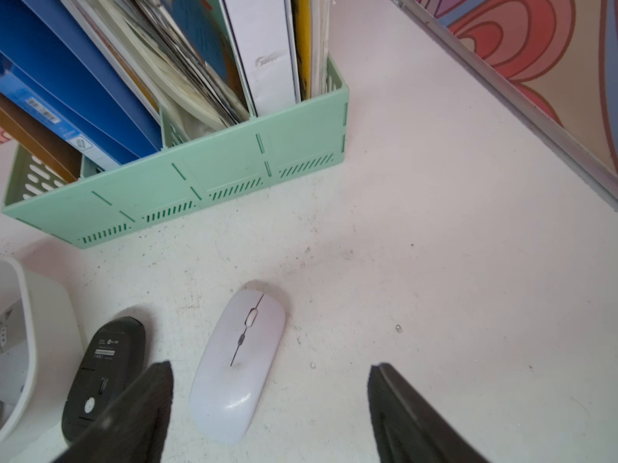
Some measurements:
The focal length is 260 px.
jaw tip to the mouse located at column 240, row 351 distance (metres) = 0.129
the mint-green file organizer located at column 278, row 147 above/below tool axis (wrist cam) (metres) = up: 0.044
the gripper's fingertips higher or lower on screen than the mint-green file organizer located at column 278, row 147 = lower
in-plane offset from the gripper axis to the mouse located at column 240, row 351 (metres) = left: 0.030, then down: 0.090
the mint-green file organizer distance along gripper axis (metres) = 0.195
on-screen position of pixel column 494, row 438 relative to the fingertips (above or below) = below
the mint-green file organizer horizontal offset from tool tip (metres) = right: 0.001
